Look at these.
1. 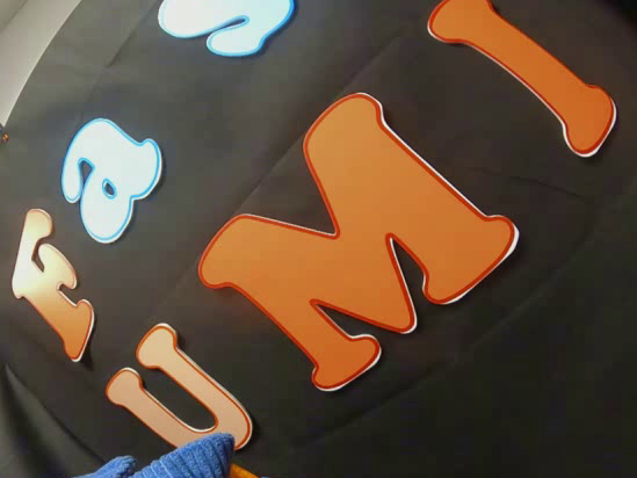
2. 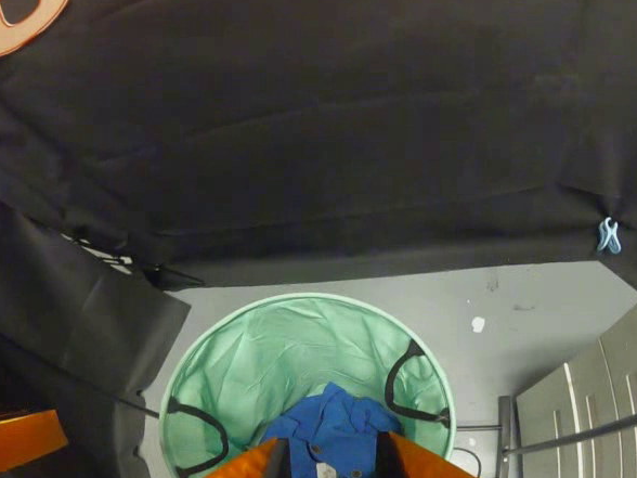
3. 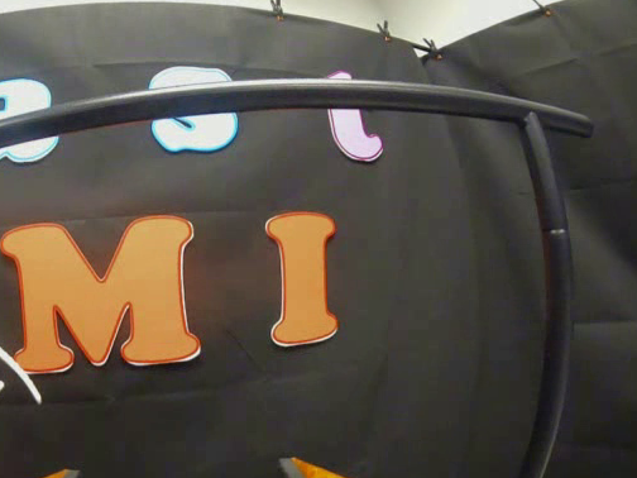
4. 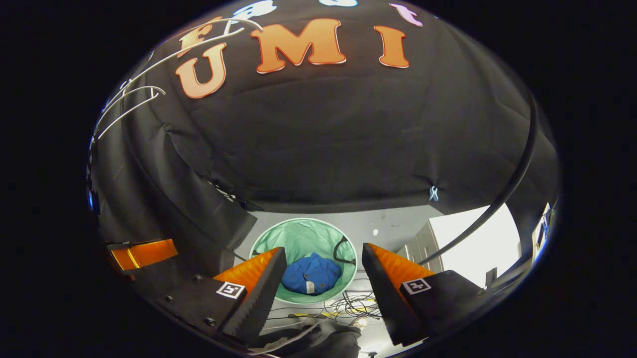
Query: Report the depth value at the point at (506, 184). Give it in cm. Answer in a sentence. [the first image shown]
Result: The point at (506, 184) appears at a camera distance of 42.5 centimeters.
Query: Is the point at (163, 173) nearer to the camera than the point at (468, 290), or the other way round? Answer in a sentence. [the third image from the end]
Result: Between the point at (468, 290) and the point at (163, 173), the lens is nearest to the point at (163, 173).
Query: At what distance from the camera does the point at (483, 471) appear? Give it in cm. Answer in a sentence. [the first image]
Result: The point at (483, 471) sits 48.2 centimeters from the camera.
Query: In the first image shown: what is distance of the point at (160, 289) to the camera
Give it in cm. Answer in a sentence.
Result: The estimated depth of the point at (160, 289) from the camera is 55.8 centimeters.
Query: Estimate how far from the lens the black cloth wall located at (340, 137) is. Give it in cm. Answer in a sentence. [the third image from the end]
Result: From where the picture was taken, the black cloth wall located at (340, 137) is about 67.7 centimeters away.
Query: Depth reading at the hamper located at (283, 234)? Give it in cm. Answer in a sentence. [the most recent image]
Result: The distance between the camera and the hamper located at (283, 234) comes out to 66.6 centimeters.
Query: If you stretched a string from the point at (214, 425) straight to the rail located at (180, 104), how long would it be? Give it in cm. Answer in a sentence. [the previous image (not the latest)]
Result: The point at (214, 425) and the rail located at (180, 104) sit about 71.8 centimeters from each other.
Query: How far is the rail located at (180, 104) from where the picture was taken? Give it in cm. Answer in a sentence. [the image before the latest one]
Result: Relative to the camera, the rail located at (180, 104) sits at a depth of 18.7 centimeters.
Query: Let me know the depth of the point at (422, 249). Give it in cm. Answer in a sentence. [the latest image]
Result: Seen from the camera, the point at (422, 249) lies at a depth of 45.5 centimeters.
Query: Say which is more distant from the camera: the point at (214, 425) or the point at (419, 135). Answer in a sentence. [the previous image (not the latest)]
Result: Out of the point at (214, 425) and the point at (419, 135), the one further from the camera is the point at (419, 135).
